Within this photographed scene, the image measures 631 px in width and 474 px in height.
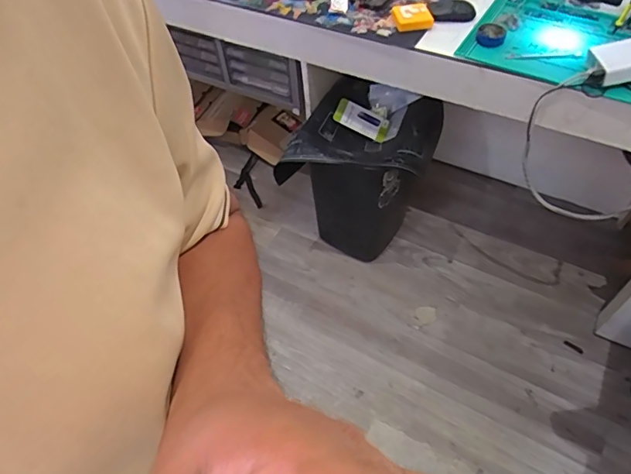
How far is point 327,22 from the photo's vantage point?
1026 mm

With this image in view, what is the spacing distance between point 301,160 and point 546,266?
88.0 cm

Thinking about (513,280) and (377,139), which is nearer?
(377,139)

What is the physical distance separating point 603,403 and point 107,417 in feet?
4.702

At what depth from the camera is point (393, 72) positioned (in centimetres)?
103.8

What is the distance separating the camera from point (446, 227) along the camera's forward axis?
64.15 inches

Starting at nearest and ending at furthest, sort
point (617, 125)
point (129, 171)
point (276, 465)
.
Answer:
1. point (276, 465)
2. point (129, 171)
3. point (617, 125)

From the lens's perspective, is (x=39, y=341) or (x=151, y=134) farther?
(x=151, y=134)

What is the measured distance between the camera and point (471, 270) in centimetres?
153.2

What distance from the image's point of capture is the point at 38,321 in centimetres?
16.7

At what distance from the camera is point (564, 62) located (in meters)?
0.878

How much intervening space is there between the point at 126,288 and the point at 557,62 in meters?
0.939

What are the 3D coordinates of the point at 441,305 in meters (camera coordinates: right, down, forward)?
(0.400, 0.217, 1.478)

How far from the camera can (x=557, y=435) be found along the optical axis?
4.067ft

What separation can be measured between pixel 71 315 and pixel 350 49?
3.232 ft

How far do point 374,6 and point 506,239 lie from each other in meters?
0.950

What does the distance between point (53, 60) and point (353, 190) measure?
3.975 feet

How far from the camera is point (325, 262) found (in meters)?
1.589

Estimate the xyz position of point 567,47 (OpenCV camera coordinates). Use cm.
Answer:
(48.4, -36.4, 89.8)

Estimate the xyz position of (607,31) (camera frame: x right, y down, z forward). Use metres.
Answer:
(0.557, -0.392, 0.890)

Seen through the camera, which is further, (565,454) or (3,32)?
(565,454)

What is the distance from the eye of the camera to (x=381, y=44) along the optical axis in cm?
99.0

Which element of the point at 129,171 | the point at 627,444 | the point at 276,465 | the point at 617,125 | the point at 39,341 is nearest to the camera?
the point at 276,465
